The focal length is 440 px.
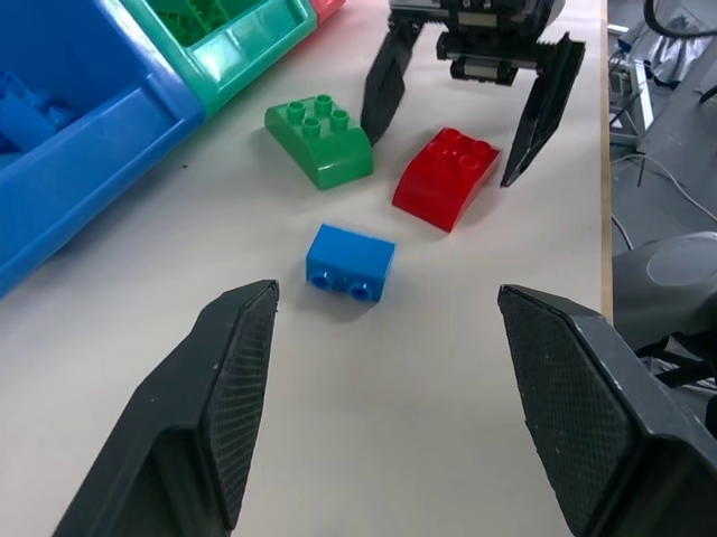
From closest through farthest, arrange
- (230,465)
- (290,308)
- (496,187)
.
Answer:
(230,465) < (290,308) < (496,187)

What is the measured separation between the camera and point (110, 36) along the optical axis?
17.8 centimetres

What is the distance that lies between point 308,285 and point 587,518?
0.128 m

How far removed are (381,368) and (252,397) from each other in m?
0.079

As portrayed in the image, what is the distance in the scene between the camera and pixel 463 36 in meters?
0.221

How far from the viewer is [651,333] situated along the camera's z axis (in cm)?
38.1

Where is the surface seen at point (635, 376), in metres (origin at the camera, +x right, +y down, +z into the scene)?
(0.041, 0.016, 0.064)

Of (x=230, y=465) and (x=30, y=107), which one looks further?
(x=30, y=107)

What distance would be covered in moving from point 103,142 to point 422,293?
13.7 centimetres

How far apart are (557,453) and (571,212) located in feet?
0.532

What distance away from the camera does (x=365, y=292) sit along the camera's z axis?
0.172 m

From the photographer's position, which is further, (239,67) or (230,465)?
(239,67)

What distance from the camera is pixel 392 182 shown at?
0.732 ft

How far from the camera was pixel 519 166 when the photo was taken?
0.209m

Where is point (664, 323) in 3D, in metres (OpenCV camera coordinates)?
(0.260, 0.046, 0.370)

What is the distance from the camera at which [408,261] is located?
0.618 ft

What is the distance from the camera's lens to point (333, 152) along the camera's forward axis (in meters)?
0.218

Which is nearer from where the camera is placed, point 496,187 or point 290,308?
point 290,308

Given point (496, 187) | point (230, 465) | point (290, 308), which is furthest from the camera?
point (496, 187)

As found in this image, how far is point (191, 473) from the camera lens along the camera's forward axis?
0.061m

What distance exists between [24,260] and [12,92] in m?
0.104

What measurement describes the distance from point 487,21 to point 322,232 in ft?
0.413

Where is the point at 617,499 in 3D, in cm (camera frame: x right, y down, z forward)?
(3.7, 3.3, 6.2)
